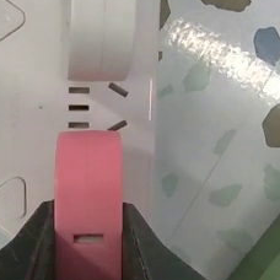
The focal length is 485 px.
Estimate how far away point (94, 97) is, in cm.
17.6
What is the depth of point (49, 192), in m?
0.18
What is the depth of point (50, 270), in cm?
9.3
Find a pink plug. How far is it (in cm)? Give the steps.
Position in the image: (88, 273)
Edge pixels: (55, 252), (121, 252)
Span in the image = 121 - 55 = 66 px
True span ≈ 1.4 cm
Depth = focal length × true span / span in the image = 485 × 1.4 / 66 = 10.3 cm
